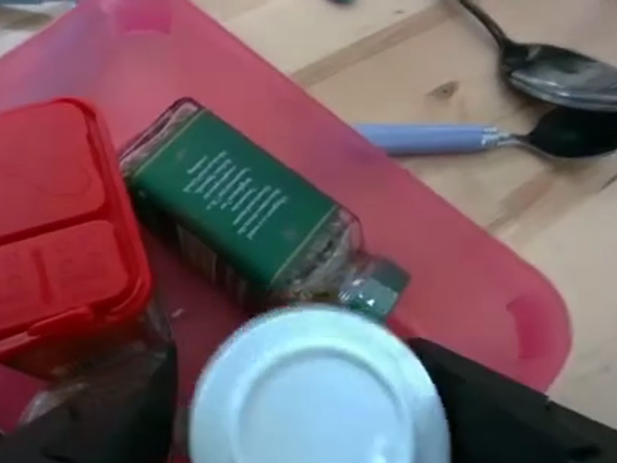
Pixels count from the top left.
Which of these two is further from the camera: the red-lidded jar near (35, 225), the white-capped jar near (318, 427)?
=> red-lidded jar
length the green-labelled jar near (243, 203) please
Measure in cm. Number only.
=> 10.5
Looking at the green-labelled jar near (243, 203), how wide is it (cm)? Number only.
=> 4.8
